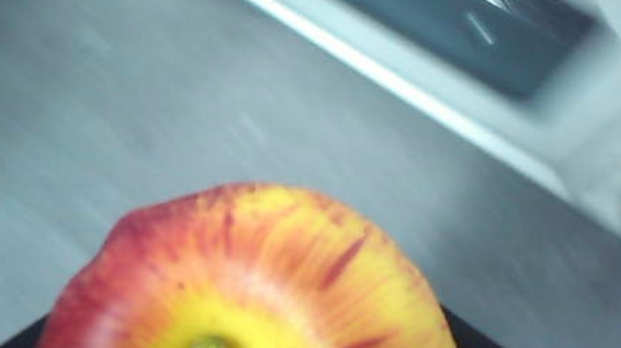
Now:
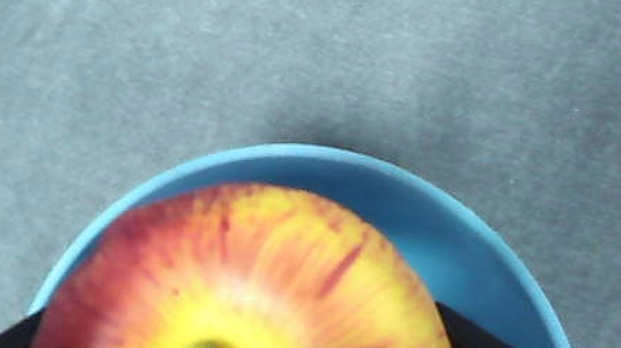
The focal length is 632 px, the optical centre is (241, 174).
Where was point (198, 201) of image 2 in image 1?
moved
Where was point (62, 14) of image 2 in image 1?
hidden
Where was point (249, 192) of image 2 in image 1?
moved
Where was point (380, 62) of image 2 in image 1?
out of view
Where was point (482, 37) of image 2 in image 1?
out of view
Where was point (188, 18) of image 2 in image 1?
out of view
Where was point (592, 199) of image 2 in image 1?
out of view
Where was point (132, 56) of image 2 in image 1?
out of view
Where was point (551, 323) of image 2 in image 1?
out of view
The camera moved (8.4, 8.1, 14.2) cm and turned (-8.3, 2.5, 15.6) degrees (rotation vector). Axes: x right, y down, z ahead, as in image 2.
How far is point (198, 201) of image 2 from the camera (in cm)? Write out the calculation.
In image 1: it moved, so can't triangulate
Depth ≈ 9.5 cm
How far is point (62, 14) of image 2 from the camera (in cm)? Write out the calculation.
In image 1: hidden, so can't triangulate
Depth ≈ 21.1 cm
